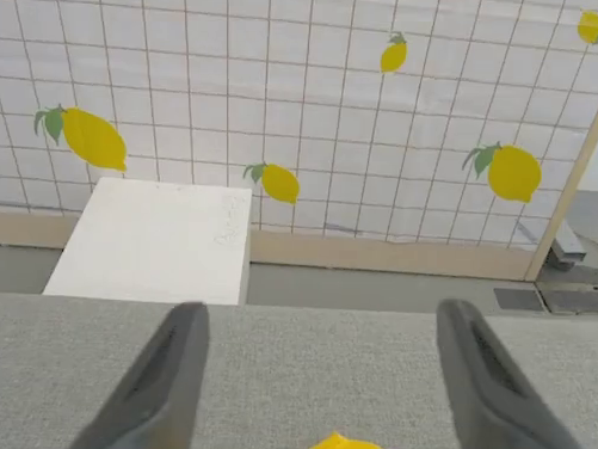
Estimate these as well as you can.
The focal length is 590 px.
Calculate the distance from point x=390, y=222 to the white box @ x=155, y=241.
=> Roughly 14.2 inches
Calculate the distance from the lemon-patterned grid panel @ x=135, y=47 to point x=215, y=435.
=> Roughly 23.2 inches
Calculate the distance from point x=130, y=176 to point x=380, y=375.
=> Roughly 24.6 inches
Calculate the distance from point x=24, y=414 to point x=437, y=423.
=> Roughly 8.3 inches
What's the distance from my viewpoint to the lemon-patterned grid panel @ x=135, y=47?
=> Roughly 29.3 inches
Give the depth of the white box @ x=155, y=241 relative to the camera.
=> Roughly 29.7 inches
